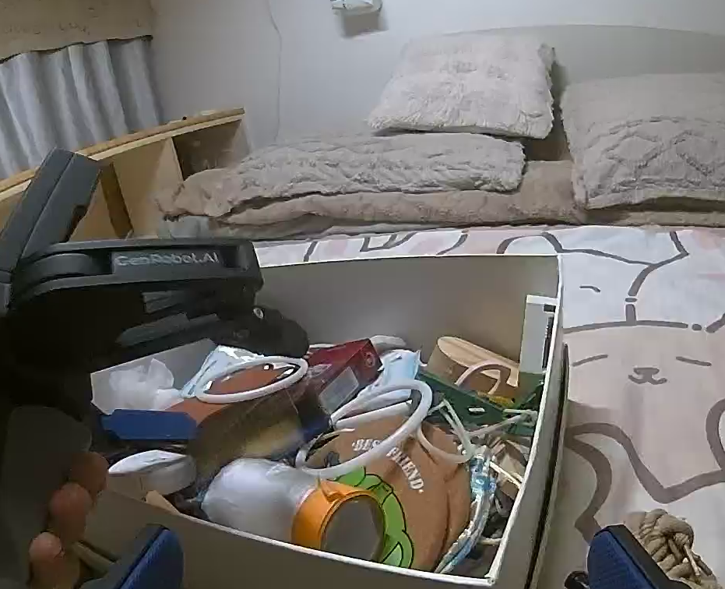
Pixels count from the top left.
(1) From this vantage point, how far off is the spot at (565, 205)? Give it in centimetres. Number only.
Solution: 78.7
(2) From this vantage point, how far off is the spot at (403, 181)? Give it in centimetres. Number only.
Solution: 91.2
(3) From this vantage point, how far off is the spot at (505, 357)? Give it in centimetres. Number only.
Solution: 35.3
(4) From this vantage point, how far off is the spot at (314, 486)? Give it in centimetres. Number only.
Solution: 18.5
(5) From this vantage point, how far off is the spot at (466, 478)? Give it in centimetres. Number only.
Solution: 20.1
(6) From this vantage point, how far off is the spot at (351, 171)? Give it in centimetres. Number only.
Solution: 95.8
